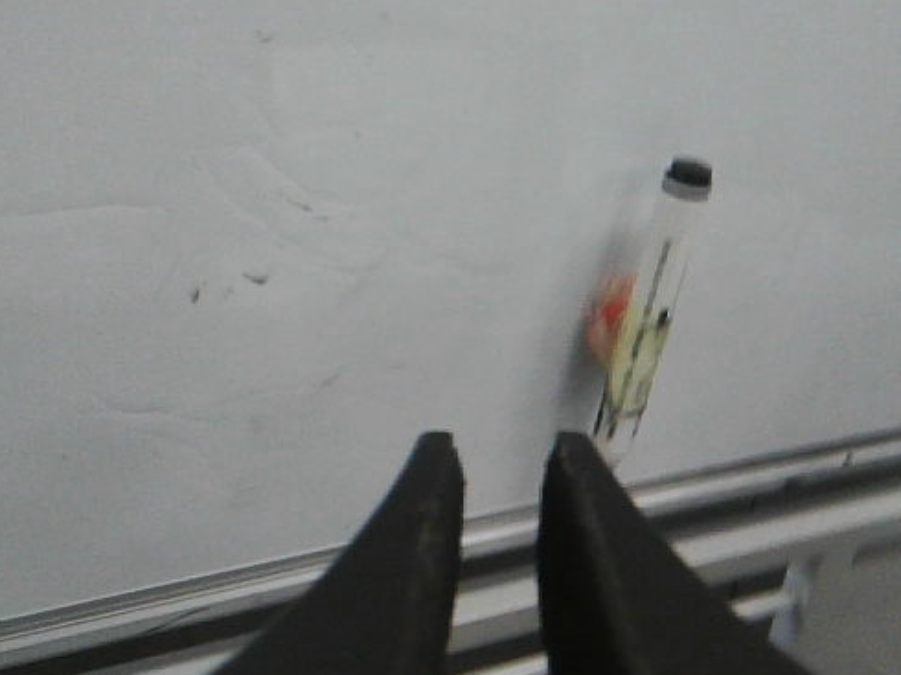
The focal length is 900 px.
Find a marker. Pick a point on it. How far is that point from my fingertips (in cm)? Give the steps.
Where the fingertips would meet: pixel (502, 497), depth ~ 11.6 cm
Marker: pixel (648, 313), depth ~ 28.7 cm
Forward = object depth - fingertip depth = 28.7 - 11.6 = 17.1 cm
Right of the fingertips ~ 4.6 cm
Down from the fingertips ~ -1.0 cm
Distance = sqrt(forward**2 + right**2 + down**2) = sqrt(17.1**2 + 4.6**2 + (-1.0)**2) = 17.7 cm
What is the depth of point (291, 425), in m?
0.292
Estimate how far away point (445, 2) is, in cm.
24.1
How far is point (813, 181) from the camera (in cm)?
31.5
